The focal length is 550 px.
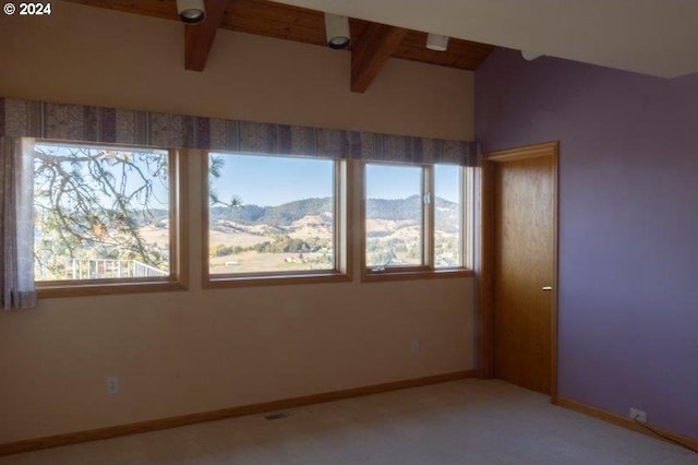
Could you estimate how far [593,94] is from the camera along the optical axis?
386 centimetres

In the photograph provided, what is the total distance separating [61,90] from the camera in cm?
339

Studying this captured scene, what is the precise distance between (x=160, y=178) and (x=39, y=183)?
73 centimetres

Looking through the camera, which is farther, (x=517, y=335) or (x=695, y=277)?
(x=517, y=335)

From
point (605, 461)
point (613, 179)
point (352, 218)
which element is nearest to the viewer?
point (605, 461)

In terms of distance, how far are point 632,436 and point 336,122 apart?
301cm

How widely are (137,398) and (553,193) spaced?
132 inches

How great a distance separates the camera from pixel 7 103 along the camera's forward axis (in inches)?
125

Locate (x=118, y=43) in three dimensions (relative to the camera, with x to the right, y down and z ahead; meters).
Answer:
(-1.50, -1.23, 3.54)

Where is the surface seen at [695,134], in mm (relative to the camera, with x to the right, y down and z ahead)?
(2062, -581, 3250)

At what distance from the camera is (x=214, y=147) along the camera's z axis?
377cm

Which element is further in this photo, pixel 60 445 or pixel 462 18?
pixel 60 445

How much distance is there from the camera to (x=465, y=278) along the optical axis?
493 cm

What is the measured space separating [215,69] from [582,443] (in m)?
3.47

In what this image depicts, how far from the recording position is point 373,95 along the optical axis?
4469 millimetres

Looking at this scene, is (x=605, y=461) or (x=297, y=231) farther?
(x=297, y=231)

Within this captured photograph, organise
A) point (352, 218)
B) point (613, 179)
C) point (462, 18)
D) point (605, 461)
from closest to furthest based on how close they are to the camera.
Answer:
point (462, 18), point (605, 461), point (613, 179), point (352, 218)

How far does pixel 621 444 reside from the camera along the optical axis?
3.38 m

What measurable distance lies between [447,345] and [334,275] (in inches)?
51.2

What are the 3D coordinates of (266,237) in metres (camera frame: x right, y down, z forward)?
(-0.64, 0.04, 4.21)

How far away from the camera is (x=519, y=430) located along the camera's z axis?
3.65m

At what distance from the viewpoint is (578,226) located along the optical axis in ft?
13.1

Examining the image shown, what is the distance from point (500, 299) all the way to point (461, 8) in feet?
10.5
